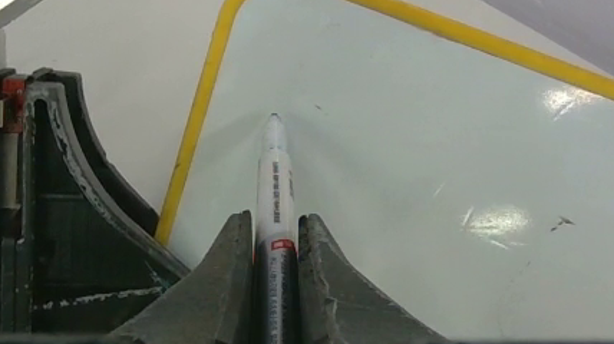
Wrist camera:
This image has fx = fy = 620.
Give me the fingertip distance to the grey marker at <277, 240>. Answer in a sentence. The grey marker at <277, 240> is located 1.3 centimetres from the end effector's fingertips.
